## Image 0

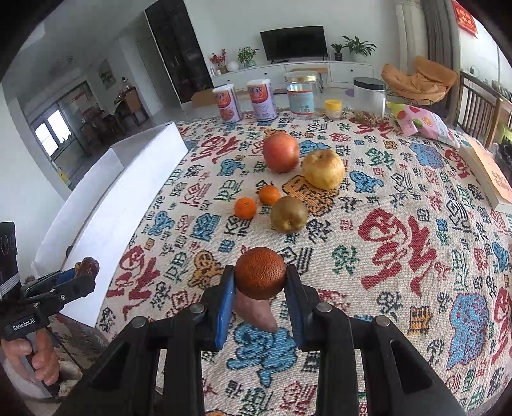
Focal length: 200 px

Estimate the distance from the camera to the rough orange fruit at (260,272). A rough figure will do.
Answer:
It's roughly 0.11 m from the lens.
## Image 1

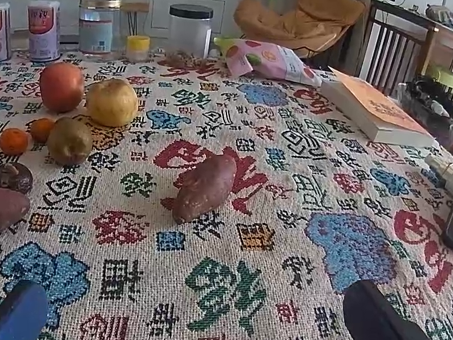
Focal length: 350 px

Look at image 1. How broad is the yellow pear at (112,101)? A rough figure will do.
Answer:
About 0.07 m, judging by the image.
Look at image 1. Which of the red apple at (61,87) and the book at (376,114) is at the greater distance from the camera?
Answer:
I'd go with the book.
